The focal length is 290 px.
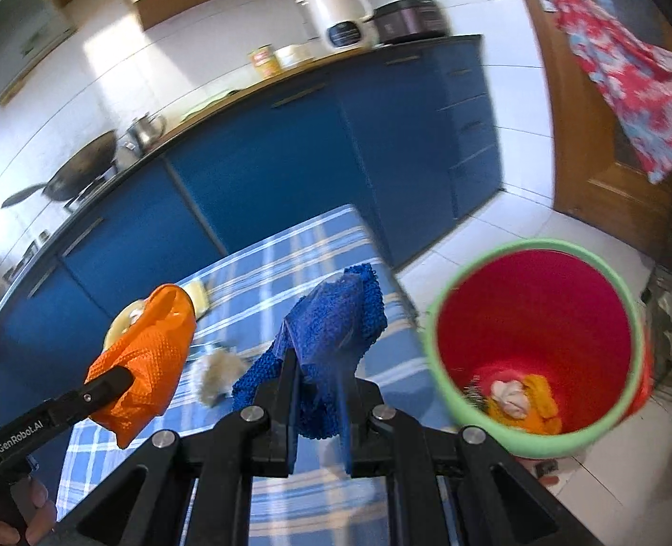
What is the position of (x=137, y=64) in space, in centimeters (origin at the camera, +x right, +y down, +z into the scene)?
(-74.6, -82.8, 70.7)

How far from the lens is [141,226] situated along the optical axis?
59.2 cm

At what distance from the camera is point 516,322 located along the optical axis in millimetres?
357

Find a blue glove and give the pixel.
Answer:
(336, 314)

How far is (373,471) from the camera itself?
0.209ft

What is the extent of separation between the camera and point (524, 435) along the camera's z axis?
0.501 feet

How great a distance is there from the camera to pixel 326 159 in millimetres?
769

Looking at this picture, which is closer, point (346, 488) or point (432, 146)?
point (346, 488)

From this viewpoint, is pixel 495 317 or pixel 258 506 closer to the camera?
pixel 258 506

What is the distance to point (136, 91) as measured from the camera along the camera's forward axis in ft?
2.500

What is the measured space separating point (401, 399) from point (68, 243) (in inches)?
31.11

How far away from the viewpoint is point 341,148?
77.5 centimetres

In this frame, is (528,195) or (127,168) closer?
(127,168)

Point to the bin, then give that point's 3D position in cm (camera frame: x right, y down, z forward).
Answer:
(443,300), at (11.5, 2.9, 29.6)

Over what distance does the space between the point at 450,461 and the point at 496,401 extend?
1.346 feet

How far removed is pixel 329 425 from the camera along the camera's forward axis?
0.365ft

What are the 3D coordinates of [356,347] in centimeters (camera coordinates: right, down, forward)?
(0.9, 3.1, 11.8)

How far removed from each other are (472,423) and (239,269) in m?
0.390

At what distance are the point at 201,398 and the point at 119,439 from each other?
123mm
